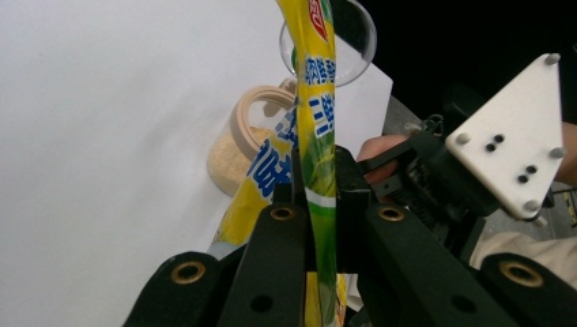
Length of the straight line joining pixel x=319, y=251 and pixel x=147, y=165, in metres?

0.249 metres

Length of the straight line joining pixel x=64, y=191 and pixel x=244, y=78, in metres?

0.234 metres

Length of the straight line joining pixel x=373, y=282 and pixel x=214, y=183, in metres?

0.251 metres

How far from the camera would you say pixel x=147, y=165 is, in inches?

11.0 inches

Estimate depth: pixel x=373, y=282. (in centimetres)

7.3 centimetres

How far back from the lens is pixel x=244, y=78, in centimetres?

38.4 centimetres

